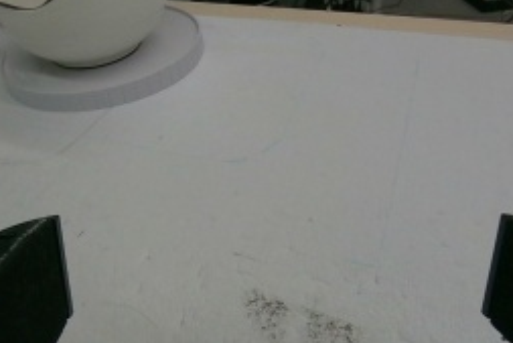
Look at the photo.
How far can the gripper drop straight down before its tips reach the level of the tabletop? 8.1 centimeters.
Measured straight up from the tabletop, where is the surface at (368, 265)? 0.0 centimeters.
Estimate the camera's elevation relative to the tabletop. 16.6 centimeters.
